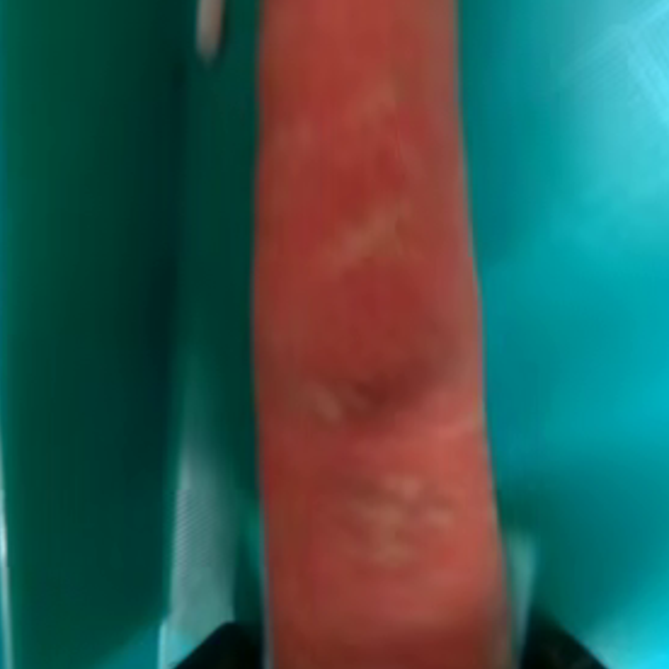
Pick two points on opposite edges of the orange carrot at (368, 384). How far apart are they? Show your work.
Actual size: about 2.1 cm
Edge pixels: (258, 390), (481, 378)
Size in pixels = sqrt((481 - 258)^2 + (390 - 378)^2) = 223 px
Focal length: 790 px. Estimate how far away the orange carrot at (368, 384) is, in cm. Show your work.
Distance = focal length * actual size / size in pixels = 790 * 2.1 / 223 = 7.4 cm
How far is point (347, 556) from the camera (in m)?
0.07
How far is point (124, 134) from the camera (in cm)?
7.7
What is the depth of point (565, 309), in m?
0.09
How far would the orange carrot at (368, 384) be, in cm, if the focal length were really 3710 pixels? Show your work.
Distance = focal length * actual size / size in pixels = 3710 * 2.1 / 223 = 34.9 cm
